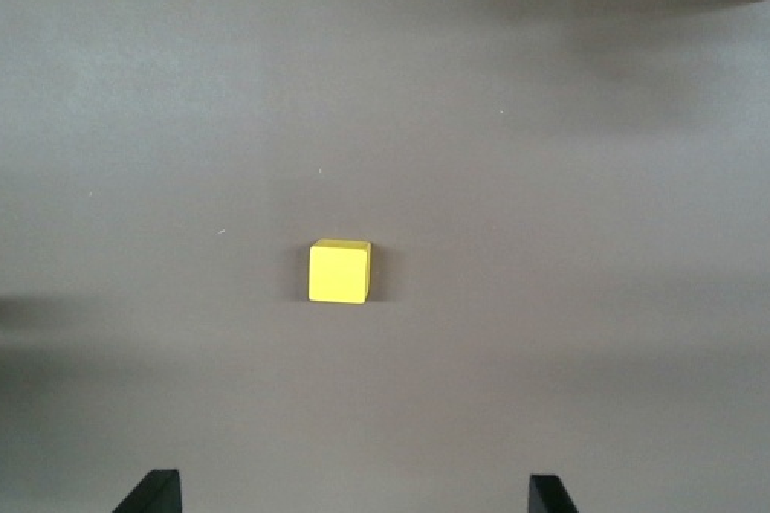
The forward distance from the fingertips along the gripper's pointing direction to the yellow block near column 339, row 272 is 36 centimeters.
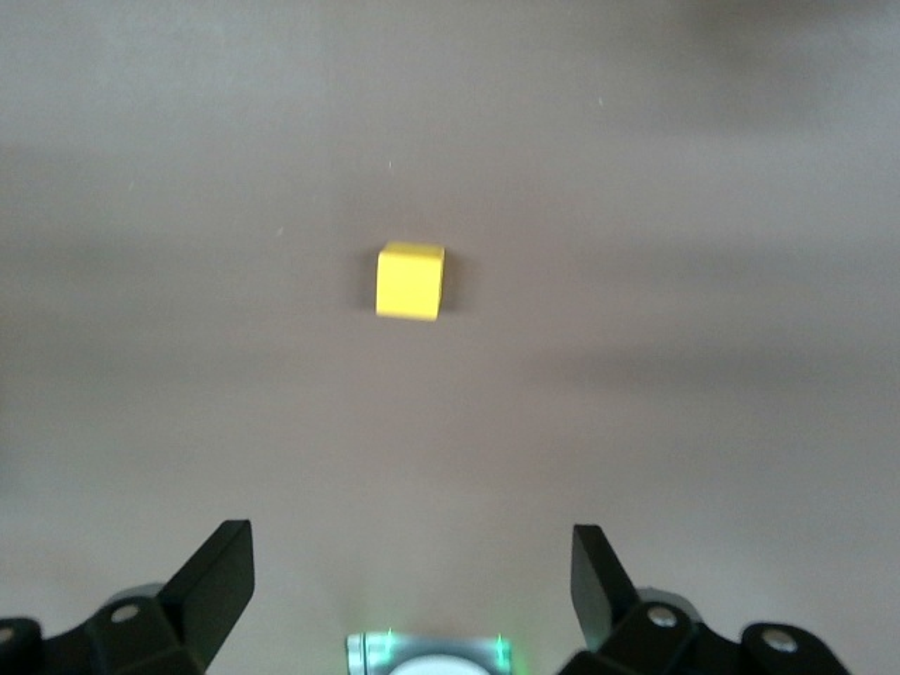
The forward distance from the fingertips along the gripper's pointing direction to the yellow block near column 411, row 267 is 27 centimeters.
